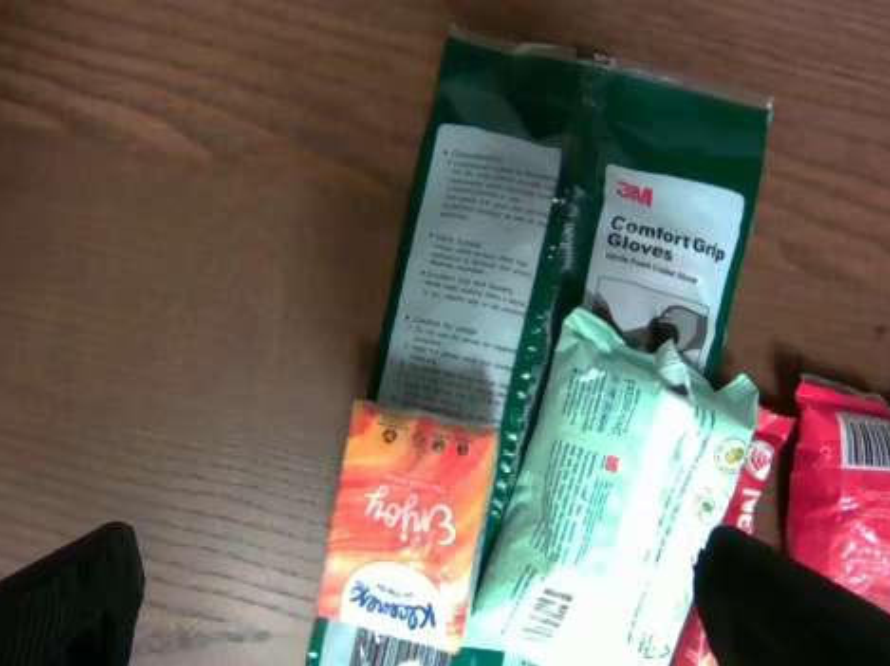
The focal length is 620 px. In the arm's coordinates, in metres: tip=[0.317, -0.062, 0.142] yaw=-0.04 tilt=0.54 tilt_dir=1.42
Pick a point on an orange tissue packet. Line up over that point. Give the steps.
Orange tissue packet: at (416, 477)
Where the gripper would land: (389, 471)
Offset right in the image ≈ 0.009 m
Offset up in the image ≈ -0.002 m
Image right, in the arm's axes = (cos(yaw), sin(yaw)) = (cos(-0.04), sin(-0.04)) = (0.999, -0.040)
Image up, in the arm's axes = (-sin(yaw), cos(yaw)) = (0.040, 0.999)
Move = offset right × image right + offset up × image up = 0.009 × (0.999, -0.040) + (-0.002) × (0.040, 0.999) = (0.009, -0.002) m
Goal = tip + move = (0.317, -0.062) + (0.009, -0.002) = (0.326, -0.064) m
Distance to move = √(0.009² + (-0.002)²) = 0.009 m
Lined up before the move (within 0.02 m)? 0.009 < 0.02, so yes
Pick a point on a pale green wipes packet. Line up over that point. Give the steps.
Pale green wipes packet: at (644, 435)
Where the gripper would land: (389, 471)
Offset right in the image ≈ 0.089 m
Offset up in the image ≈ 0.013 m
Image right, in the arm's axes = (cos(yaw), sin(yaw)) = (cos(-0.04), sin(-0.04)) = (0.999, -0.040)
Image up, in the arm's axes = (-sin(yaw), cos(yaw)) = (0.040, 0.999)
Move = offset right × image right + offset up × image up = 0.089 × (0.999, -0.040) + 0.013 × (0.040, 0.999) = (0.089, 0.009) m
Goal = tip + move = (0.317, -0.062) + (0.089, 0.009) = (0.406, -0.053) m
Distance to move = √(0.089² + 0.009²) = 0.089 m
Lined up before the move (within 0.02 m)? 0.089 ≥ 0.02, so no
